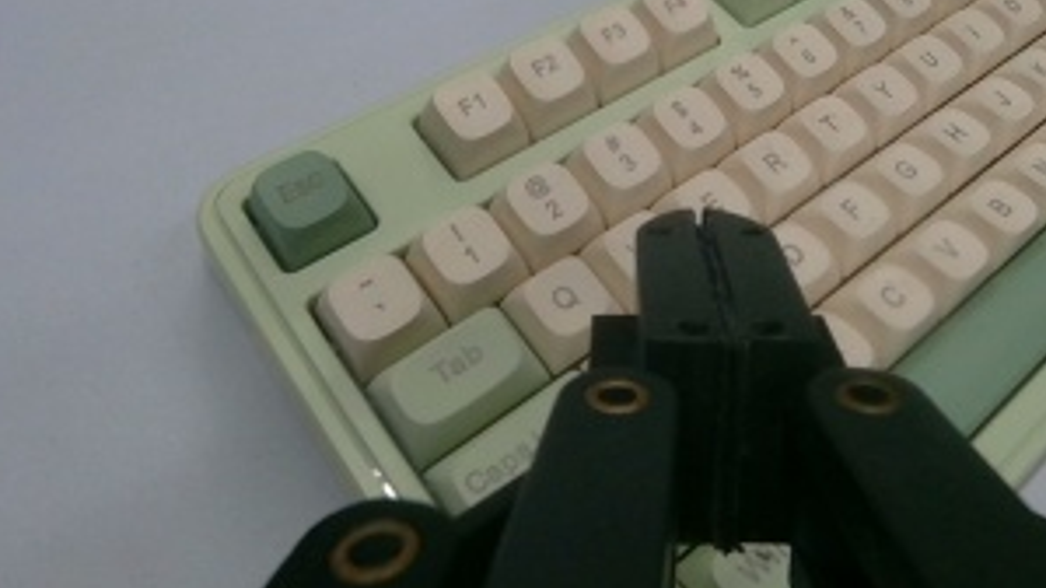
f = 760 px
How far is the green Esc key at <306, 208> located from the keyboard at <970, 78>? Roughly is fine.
Approximately 16 centimetres.

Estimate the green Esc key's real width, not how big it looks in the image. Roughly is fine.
2 centimetres

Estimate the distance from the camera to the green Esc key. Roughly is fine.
Roughly 14 centimetres from the viewpoint.

